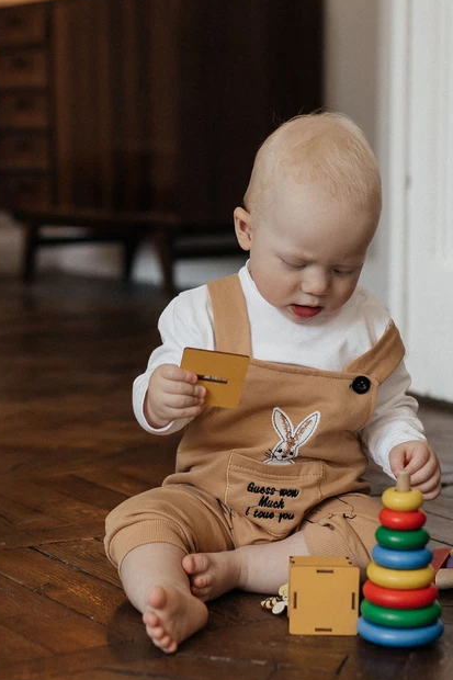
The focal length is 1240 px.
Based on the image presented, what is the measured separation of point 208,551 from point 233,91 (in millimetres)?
2795

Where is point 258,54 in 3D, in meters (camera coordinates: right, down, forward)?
(0.10, -0.92, 3.96)

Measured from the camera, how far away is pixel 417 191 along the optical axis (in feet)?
8.26

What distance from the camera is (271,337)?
4.55 feet

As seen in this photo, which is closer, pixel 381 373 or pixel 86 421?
pixel 381 373

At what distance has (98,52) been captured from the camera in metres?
4.35

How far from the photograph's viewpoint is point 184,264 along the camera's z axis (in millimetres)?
4712

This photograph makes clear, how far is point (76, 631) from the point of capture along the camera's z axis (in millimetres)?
1223

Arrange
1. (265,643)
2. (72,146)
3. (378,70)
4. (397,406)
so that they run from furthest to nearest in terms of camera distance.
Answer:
1. (72,146)
2. (378,70)
3. (397,406)
4. (265,643)

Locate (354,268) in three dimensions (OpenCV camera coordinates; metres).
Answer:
(0.14, -0.08, 1.34)

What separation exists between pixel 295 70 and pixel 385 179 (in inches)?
30.7

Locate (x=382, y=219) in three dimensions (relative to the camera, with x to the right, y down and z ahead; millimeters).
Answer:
(409, -316, 3261)

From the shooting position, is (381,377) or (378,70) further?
(378,70)

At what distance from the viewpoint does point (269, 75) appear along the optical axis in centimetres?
396

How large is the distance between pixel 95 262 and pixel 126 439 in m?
3.39

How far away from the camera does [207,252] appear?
4.26 meters

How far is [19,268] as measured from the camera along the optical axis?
221 inches

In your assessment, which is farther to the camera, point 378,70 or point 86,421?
point 378,70

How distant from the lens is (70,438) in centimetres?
217

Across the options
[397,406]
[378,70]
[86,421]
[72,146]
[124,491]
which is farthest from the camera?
[72,146]

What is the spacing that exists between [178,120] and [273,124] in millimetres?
307

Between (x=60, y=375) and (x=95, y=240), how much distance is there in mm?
2198

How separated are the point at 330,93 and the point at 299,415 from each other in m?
2.79
